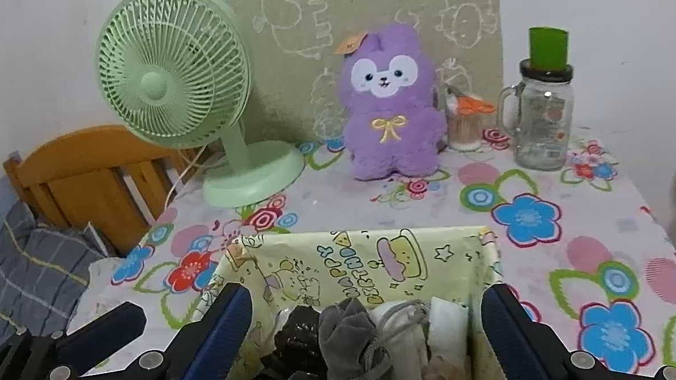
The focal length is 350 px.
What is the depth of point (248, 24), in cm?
49.9
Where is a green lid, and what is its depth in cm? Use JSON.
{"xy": [545, 42], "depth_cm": 34.6}
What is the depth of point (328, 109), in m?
0.576
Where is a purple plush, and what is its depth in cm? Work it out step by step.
Pixel: (395, 128)
Endpoints: (344, 106), (432, 97)
Size in pixels = sqrt((432 - 344)**2 + (106 - 97)**2) = 88 px
True size ~ 12.0 cm
Depth = focal length * true size / size in pixels = 350 * 12.0 / 88 = 47.7 cm
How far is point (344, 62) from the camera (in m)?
0.472
